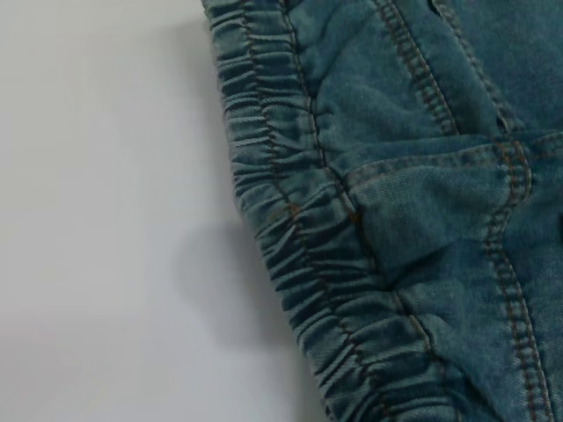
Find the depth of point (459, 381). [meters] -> about 0.236 meters
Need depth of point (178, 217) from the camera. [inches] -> about 10.7 inches
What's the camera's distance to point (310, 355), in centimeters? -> about 23.9 centimeters
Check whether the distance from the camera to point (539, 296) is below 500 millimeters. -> yes
